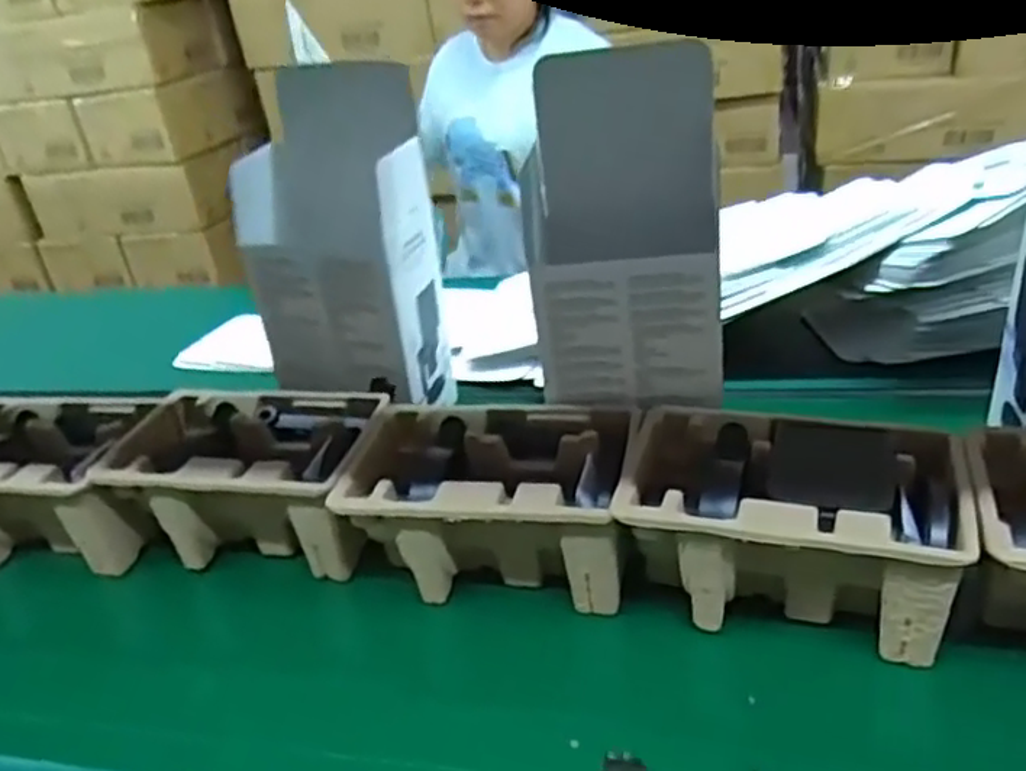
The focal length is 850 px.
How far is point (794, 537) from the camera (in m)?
0.56
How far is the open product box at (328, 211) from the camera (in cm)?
84.7
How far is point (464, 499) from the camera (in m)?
0.64
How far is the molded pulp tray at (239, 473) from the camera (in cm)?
76.7
